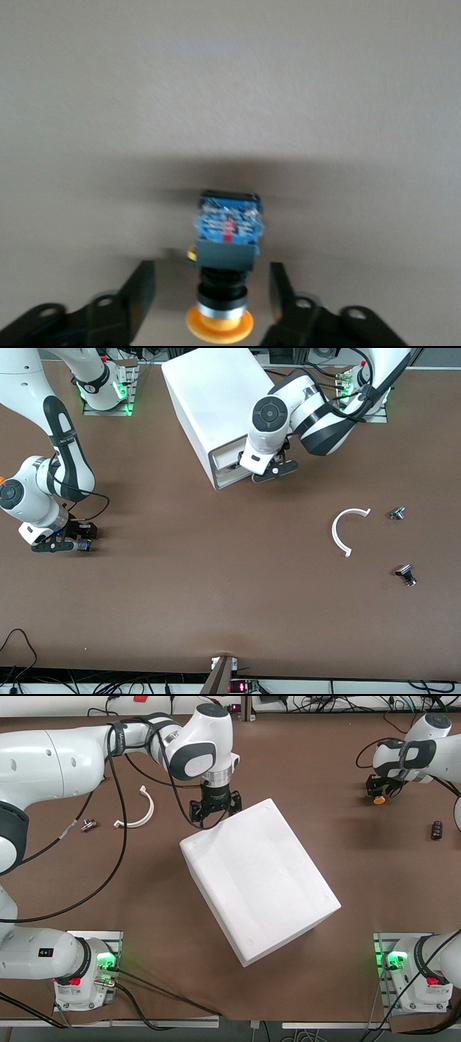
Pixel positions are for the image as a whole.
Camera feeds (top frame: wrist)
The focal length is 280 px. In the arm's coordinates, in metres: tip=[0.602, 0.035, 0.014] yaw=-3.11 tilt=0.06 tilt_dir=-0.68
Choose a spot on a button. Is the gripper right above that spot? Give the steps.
Button: pixel (219, 316)
Spot straight below the gripper: (213, 275)
Gap right in the picture ≈ 0.004 m
Gap up in the picture ≈ -0.016 m
Picture right, in the arm's axes = (cos(yaw), sin(yaw)) = (cos(-3.11), sin(-3.11)) = (-1.000, -0.032)
Picture up, in the arm's axes = (-sin(yaw), cos(yaw)) = (0.032, -1.000)
Move = gap right × picture right + gap up × picture up = 0.004 × (-1.000, -0.032) + (-0.016) × (0.032, -1.000) = (-0.005, 0.016) m
Goal = tip + move = (0.602, 0.035) + (-0.005, 0.016) = (0.597, 0.051) m
Distance to move = √((-0.005)² + 0.016²) = 0.017 m
Lined up (within 0.02 m)? 0.017 < 0.02, so yes
